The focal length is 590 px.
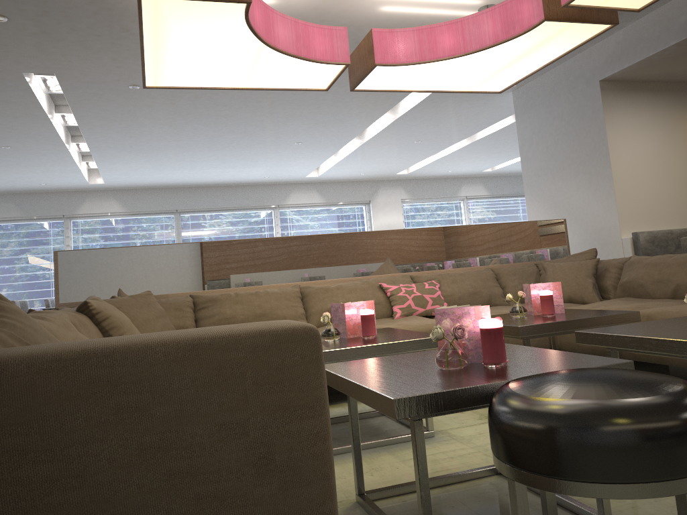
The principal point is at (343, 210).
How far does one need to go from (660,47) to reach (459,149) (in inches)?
184

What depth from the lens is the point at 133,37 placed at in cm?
419

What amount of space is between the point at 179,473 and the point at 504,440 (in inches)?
25.2

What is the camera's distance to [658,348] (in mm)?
1854

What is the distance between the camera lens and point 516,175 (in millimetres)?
12308

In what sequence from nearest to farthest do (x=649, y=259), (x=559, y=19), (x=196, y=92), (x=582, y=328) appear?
(x=582, y=328) → (x=559, y=19) → (x=649, y=259) → (x=196, y=92)

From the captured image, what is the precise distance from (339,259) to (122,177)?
5889mm

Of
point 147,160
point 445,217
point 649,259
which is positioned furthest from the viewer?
point 445,217

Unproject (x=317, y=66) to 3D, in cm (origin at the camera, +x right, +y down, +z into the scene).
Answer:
(-15, -83, 342)

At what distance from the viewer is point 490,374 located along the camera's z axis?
1482mm

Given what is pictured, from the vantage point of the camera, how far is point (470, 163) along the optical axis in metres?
10.5

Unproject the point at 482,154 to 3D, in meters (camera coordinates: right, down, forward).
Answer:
(2.26, -0.92, 9.70)

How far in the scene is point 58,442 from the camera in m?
0.71

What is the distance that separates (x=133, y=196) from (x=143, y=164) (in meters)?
1.96

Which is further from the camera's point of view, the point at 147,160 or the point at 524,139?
the point at 147,160

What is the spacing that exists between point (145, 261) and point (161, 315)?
586 millimetres

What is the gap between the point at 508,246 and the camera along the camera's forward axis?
15.1ft

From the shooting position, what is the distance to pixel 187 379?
77 cm

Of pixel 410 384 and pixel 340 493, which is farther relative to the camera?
pixel 340 493

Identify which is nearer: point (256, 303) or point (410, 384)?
point (410, 384)

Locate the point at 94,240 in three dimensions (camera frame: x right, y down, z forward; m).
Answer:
(-4.15, 0.49, 9.88)

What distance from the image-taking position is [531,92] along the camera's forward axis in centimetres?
601

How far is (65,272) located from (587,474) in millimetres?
3400
